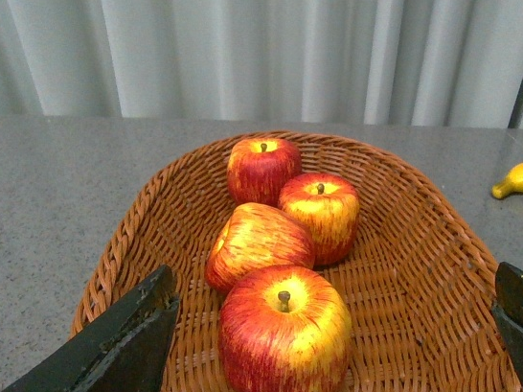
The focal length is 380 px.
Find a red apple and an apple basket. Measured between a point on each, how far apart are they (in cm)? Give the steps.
Red apple: at (261, 163), depth ~ 32.5 cm
Apple basket: at (414, 283), depth ~ 28.1 cm
Offset in the image plane ~ 14.8 cm
Depth offset = 32.5 - 28.1 = 4.4 cm
Straight-line distance = sqrt(offset in the image plane**2 + depth offset**2) = sqrt(14.8**2 + 4.4**2) = 15.4 cm
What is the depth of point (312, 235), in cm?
28.1
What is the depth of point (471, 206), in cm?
41.9
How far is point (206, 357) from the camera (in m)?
0.237
